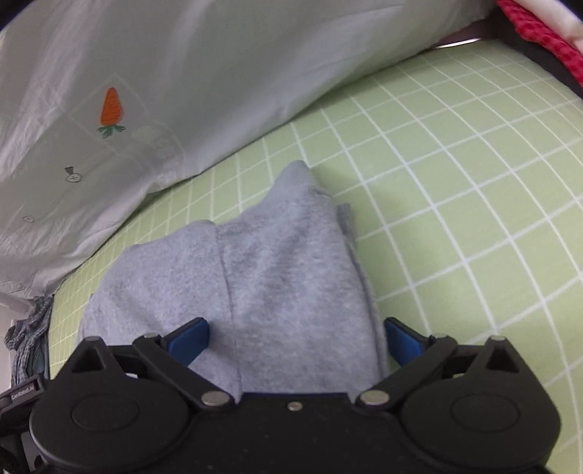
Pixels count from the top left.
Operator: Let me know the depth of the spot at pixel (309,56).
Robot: Approximately 20.9 centimeters.
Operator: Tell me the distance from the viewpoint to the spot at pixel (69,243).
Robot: Approximately 37.8 centimeters.
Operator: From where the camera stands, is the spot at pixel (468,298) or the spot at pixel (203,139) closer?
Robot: The spot at pixel (468,298).
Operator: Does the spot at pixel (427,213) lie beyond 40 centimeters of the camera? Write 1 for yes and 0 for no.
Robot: 0
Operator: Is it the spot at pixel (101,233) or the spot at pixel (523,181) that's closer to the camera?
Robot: The spot at pixel (523,181).
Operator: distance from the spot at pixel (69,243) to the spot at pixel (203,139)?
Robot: Approximately 36.0 centimeters.
